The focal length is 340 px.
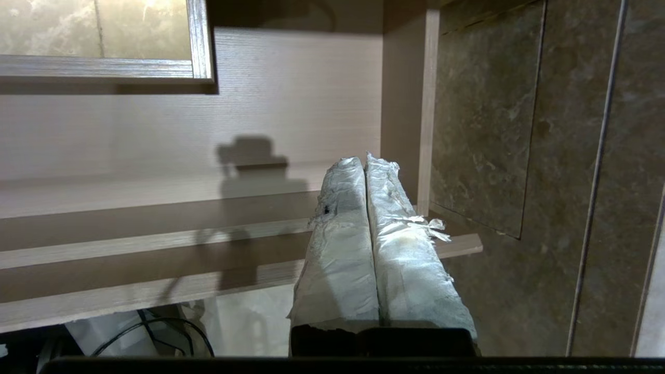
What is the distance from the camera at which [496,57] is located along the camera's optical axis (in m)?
0.457

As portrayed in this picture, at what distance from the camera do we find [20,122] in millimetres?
397

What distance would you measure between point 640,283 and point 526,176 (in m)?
0.163

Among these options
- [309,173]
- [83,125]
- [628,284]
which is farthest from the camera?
[309,173]

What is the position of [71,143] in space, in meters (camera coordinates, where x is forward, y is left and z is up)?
(0.418, 0.331, 0.058)

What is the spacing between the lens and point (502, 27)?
44.5cm

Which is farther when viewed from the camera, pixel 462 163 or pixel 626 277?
pixel 462 163

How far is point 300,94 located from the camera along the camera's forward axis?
1.625 feet

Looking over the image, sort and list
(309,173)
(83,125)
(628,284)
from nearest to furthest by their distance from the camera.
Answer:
(628,284) < (83,125) < (309,173)

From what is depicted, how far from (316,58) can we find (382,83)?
112mm

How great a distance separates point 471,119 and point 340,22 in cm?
24.7

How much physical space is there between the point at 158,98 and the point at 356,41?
0.291 metres

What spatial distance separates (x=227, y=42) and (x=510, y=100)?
0.387 metres

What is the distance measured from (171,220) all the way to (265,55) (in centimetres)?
25.5

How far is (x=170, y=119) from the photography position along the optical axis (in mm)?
448

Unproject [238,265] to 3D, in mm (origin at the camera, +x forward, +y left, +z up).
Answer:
(344, 98, -79)

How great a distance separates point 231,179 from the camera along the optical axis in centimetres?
49.4

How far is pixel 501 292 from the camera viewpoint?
490 millimetres

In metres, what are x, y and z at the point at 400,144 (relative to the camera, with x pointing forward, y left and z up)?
(0.493, -0.098, 0.066)

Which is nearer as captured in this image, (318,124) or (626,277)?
(626,277)

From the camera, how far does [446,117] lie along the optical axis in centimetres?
57.8

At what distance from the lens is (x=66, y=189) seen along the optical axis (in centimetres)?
42.8
